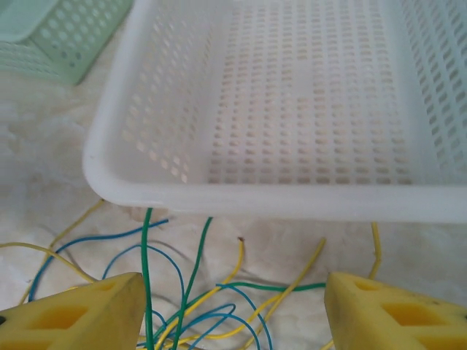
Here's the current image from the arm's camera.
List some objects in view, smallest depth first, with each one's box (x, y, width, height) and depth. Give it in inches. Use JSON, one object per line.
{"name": "yellow wire", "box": [320, 222, 62, 128], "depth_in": 8.5}
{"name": "green wire", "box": [153, 281, 173, 58], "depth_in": 8.5}
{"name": "yellow wire", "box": [155, 239, 89, 111], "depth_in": 8.6}
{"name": "green wire", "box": [172, 217, 40, 133], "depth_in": 8.7}
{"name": "green wire", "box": [141, 209, 13, 140], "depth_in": 8.9}
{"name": "yellow wire", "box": [240, 238, 86, 112], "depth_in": 9.0}
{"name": "blue wire", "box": [28, 219, 141, 83], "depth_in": 10.1}
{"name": "yellow wire", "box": [0, 242, 96, 41], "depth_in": 10.2}
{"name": "white plastic basket", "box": [84, 0, 383, 222], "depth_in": 10.7}
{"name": "yellow wire", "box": [18, 199, 87, 106], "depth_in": 11.1}
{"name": "green plastic basket", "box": [0, 0, 133, 84], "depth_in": 12.6}

